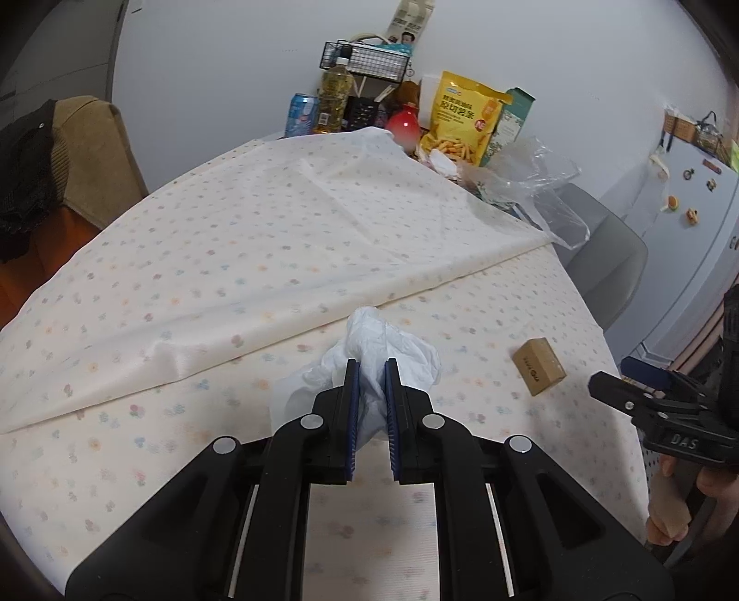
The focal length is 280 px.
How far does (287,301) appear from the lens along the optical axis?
0.623 feet

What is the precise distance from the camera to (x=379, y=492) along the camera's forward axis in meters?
0.132

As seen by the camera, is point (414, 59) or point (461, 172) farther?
point (414, 59)

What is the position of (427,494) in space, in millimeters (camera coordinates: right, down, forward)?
(34, 118, 136)

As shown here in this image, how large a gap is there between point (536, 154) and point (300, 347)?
0.481 metres

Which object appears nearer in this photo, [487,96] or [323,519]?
[323,519]

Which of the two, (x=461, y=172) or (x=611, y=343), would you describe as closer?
(x=461, y=172)

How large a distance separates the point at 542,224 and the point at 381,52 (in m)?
0.654

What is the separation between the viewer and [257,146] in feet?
1.463

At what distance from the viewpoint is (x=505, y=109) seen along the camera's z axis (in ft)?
2.322

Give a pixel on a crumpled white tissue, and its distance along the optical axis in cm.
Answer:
[379,345], 12.7 cm

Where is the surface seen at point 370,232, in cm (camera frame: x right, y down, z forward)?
(0.2, -7.4, 32.5)

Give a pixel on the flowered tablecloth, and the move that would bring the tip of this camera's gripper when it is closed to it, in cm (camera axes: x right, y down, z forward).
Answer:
(231, 259), offset (-12.2, -6.7, 10.0)

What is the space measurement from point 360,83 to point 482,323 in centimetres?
77.7

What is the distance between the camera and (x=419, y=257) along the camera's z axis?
301 millimetres

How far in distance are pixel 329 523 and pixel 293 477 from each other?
0.097 m

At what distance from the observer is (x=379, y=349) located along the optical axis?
0.412ft

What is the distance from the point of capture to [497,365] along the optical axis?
0.229m

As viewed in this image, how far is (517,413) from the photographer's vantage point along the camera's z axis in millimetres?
195
